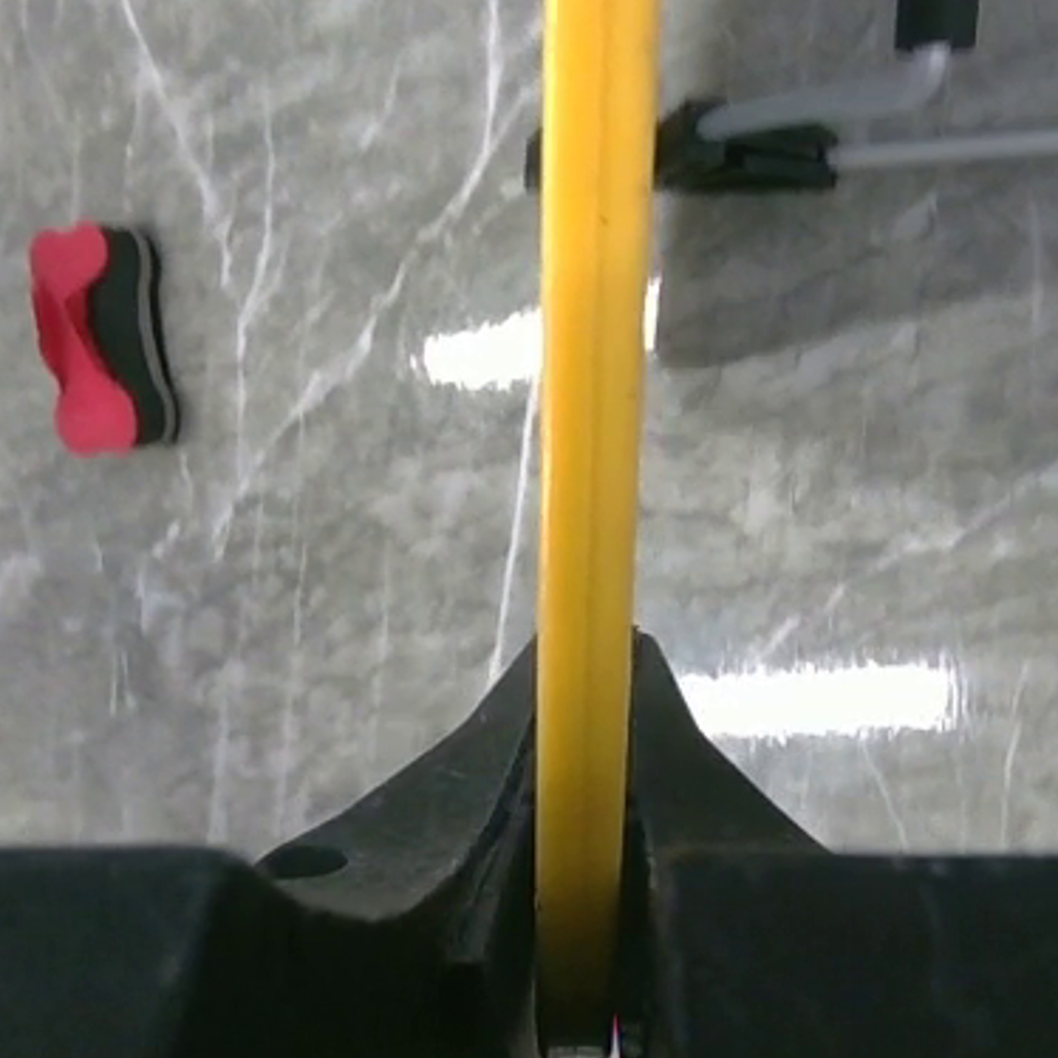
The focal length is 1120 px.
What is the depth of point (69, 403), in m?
0.354
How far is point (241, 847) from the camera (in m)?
0.389
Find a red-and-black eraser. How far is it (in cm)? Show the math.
Position in the image: (94, 272)
Endpoints: (87, 221), (118, 451)
Size in pixels = √((118 - 87)² + (451 - 221)²) = 232 px
True size ≈ 7.1 cm
Distance = focal length · true size / size in pixels = 1120 · 7.1 / 232 = 34.3 cm
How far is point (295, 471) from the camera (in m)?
0.345
